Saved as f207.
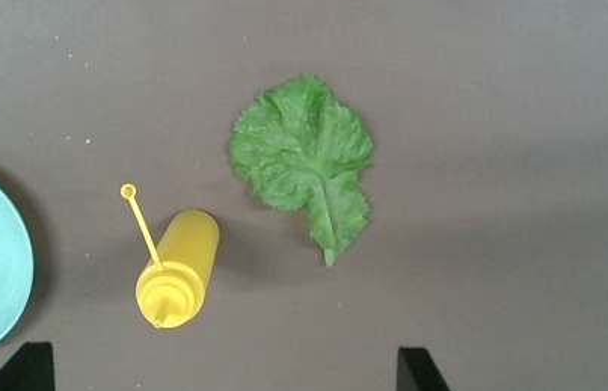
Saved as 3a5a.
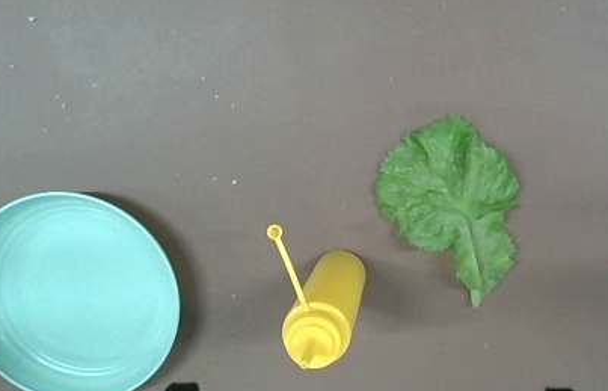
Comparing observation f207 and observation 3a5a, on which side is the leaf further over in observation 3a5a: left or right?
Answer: right
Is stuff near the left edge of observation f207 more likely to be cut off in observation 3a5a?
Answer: no
